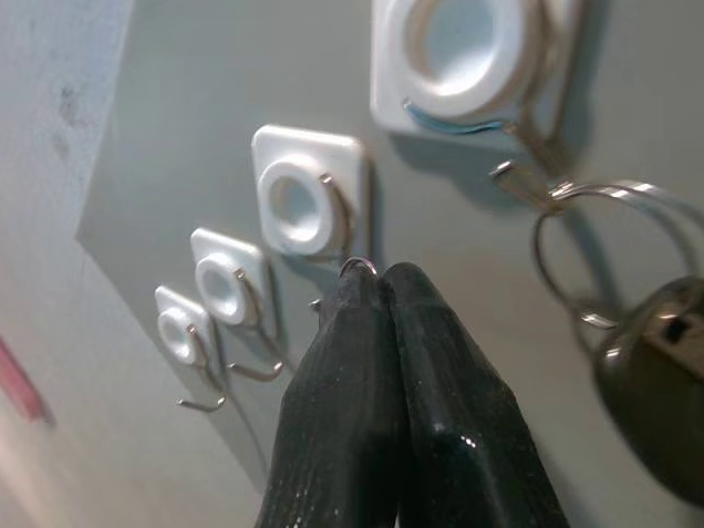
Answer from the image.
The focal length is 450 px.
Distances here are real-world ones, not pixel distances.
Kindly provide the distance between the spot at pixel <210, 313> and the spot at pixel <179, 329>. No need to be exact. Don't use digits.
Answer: Two centimetres.
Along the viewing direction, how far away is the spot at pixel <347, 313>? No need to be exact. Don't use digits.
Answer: Seven centimetres.
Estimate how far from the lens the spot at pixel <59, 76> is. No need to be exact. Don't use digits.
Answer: Twenty-one centimetres.
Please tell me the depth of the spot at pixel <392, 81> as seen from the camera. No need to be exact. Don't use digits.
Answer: Ten centimetres.
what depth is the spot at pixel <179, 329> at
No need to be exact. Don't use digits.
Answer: Twenty-one centimetres.
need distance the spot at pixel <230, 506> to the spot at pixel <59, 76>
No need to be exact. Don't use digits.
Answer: Twenty-seven centimetres.
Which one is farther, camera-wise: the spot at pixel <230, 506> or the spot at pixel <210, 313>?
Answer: The spot at pixel <230, 506>.
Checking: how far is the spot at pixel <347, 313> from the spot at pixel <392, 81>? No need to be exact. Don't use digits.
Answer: Five centimetres.
